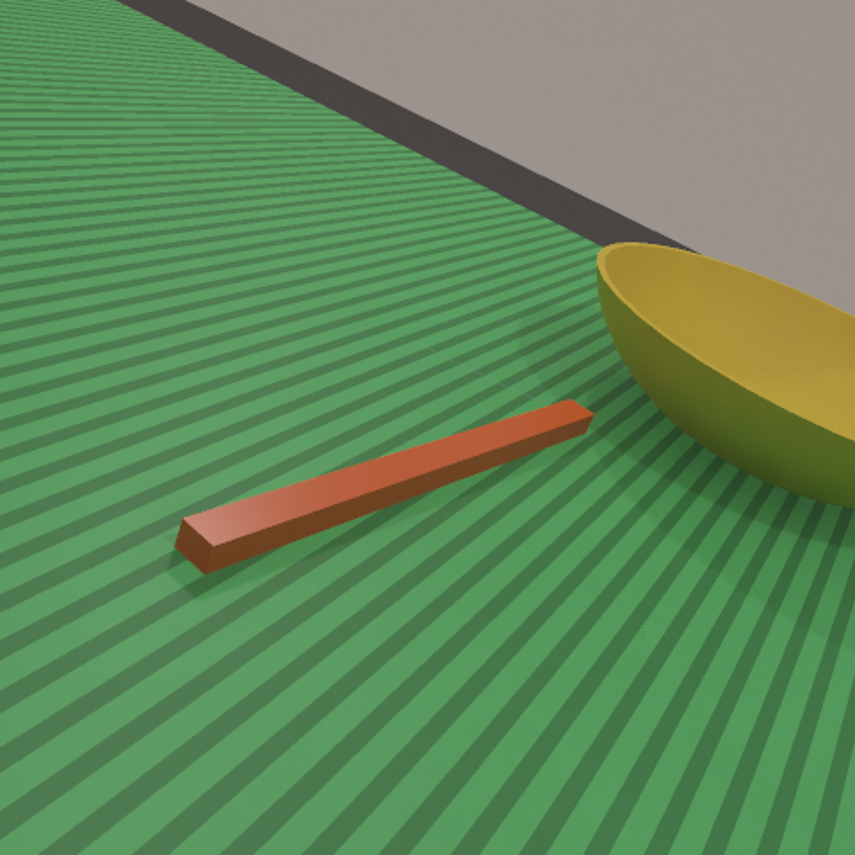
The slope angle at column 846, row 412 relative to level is 34 deg.
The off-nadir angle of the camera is 64 deg.
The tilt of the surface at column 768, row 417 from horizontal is 64 deg.
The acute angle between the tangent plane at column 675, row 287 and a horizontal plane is 54 deg.
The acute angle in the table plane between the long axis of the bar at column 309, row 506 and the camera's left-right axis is 51 deg.
